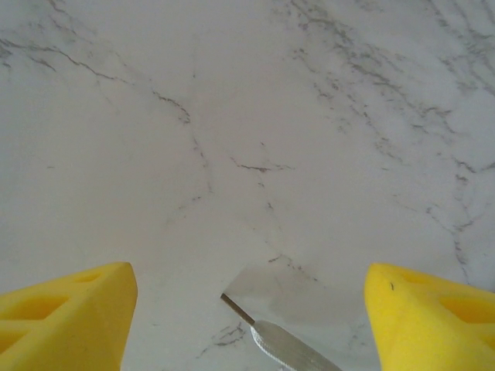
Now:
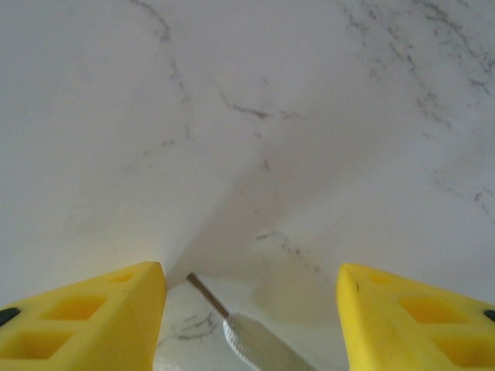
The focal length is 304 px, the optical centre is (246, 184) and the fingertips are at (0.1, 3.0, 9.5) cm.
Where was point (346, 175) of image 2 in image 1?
[331, 206]
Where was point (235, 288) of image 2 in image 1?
[256, 301]
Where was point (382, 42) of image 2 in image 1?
[344, 105]
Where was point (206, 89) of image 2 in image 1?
[220, 155]
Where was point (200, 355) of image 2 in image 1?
[236, 356]
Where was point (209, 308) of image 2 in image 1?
[238, 319]
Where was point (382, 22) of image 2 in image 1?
[343, 90]
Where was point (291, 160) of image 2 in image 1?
[287, 200]
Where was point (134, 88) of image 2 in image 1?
[168, 161]
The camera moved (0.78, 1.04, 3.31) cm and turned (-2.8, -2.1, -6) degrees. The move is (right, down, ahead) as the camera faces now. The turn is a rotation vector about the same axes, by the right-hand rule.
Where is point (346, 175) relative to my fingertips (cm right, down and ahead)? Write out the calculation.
Same point in image 1: (331, 206)
Lens distortion: small
Without the rotation = (331, 206) rotated by (2.8, 2.1, 6) degrees = (341, 201)
Disparity in y = 201 - 175 = 26 px
Pixels from centre = 201 - 184 = 17 px
Depth = (focal length × move down - pixels from centre × move ahead) / disparity = (304 × 1.04 - 17 × 3.31) / 26 = (316.16 - 56.27) / 26 = 259.89 / 26 = 10.0 cm
Right of the camera = (x - centre x) × depth / focal length = (346 - 246) × 10.0 / 304 = 3.3 cm
Down from the camera = (y - centre y) × depth / focal length = (175 - 184) × 10.0 / 304 = -0.3 cm
From the fingertips = (right, down, depth) - fingertips = (3.3, -0.3, 10.0) - (0.1, 3.0, 9.5) = (3.2, -3.3, 0.5) cm
Would closing now pinch that exact spot? no
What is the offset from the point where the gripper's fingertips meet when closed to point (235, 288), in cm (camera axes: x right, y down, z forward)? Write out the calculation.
Same point in image 1: (256, 301)
Lens distortion: small
Without the rotation = (256, 301) rotated by (2.8, 2.1, 6) degrees = (256, 285)
Disparity in x = 256 - 235 = 21 px
Pixels from centre = 256 - 246 = 10 px
Depth = (focal length × move right - pixels from centre × move ahead) / disparity = (304 × 0.78 - 10 × 3.31) / 21 = (237.12 - 33.1) / 21 = 204.02 / 21 = 9.7 cm
Right of the camera = (x - centre x) × depth / focal length = (235 - 246) × 9.7 / 304 = -0.4 cm
Down from the camera = (y - centre y) × depth / focal length = (288 - 184) × 9.7 / 304 = 3.3 cm
From the fingertips = (right, down, depth) - fingertips = (-0.4, 3.3, 9.7) - (0.1, 3.0, 9.5) = (-0.5, 0.3, 0.2) cm
Would closing now pinch that exact spot? yes
